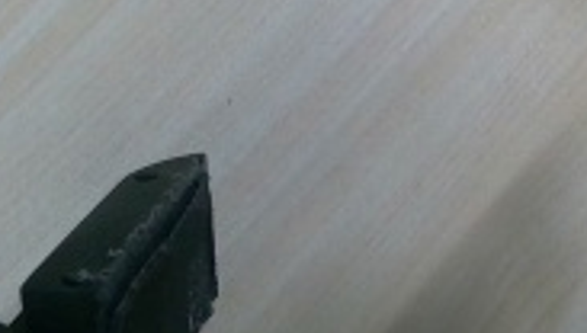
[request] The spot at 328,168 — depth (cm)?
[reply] 14.1 centimeters
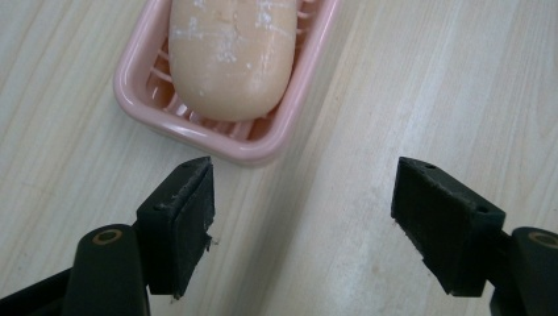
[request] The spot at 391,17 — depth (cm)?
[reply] 17.2 centimeters
